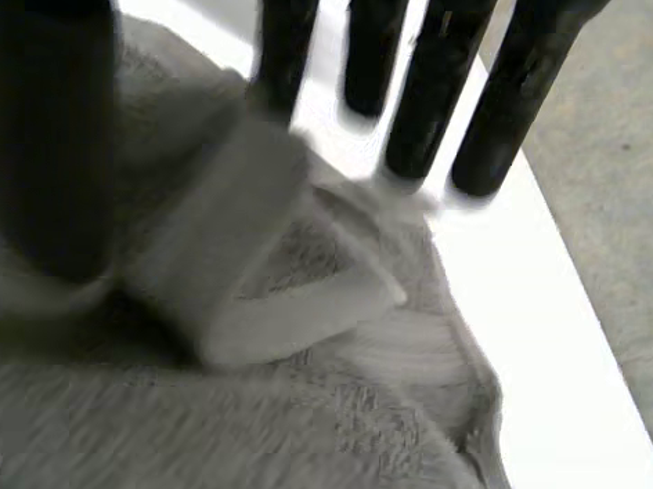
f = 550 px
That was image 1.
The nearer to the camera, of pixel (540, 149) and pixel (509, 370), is pixel (509, 370).
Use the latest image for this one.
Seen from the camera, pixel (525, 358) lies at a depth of 41.9 cm.
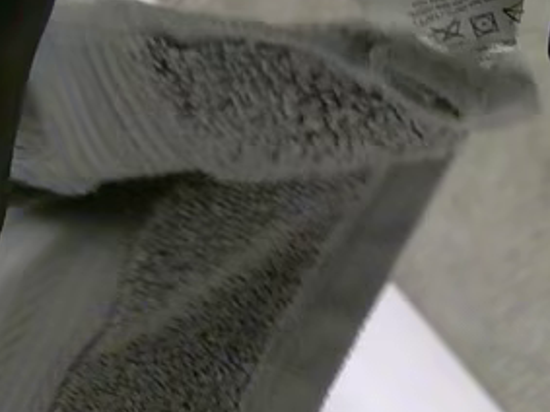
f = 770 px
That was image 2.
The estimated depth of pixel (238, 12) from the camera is 66.3 cm.
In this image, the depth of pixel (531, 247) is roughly 57.7 cm.
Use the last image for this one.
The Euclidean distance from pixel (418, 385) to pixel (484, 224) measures 14.1 cm.
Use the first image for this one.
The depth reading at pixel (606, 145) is 63.3 cm.
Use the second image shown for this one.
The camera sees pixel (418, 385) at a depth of 53.8 cm.
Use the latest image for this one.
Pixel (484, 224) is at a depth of 59.2 cm.
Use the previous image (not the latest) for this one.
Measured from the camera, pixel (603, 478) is 42.4 cm away.
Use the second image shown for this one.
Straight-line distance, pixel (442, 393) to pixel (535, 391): 9.5 cm.
